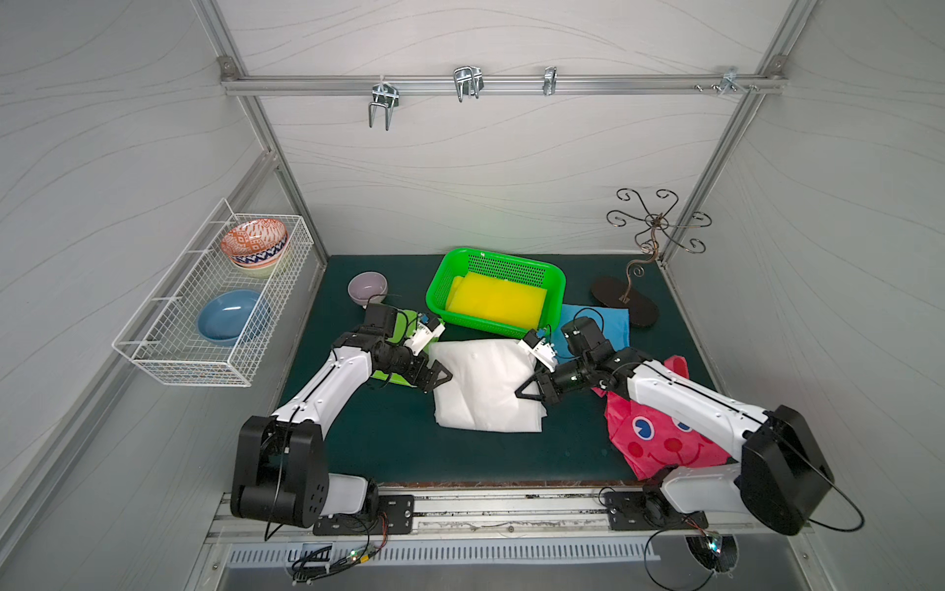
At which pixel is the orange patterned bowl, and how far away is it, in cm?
(258, 243), 75.0 cm
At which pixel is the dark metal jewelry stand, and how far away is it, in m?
(631, 301), 1.097 m
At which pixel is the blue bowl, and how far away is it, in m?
(222, 318), 0.671 m
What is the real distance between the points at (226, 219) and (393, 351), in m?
0.45
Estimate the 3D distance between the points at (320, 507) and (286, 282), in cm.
43.2
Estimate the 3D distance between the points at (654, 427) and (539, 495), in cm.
31.5
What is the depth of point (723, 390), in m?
0.98
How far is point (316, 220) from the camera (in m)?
1.15
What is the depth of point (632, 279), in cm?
103.9
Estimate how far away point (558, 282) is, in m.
1.06
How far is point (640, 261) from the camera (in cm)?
97.6
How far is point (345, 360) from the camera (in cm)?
57.2
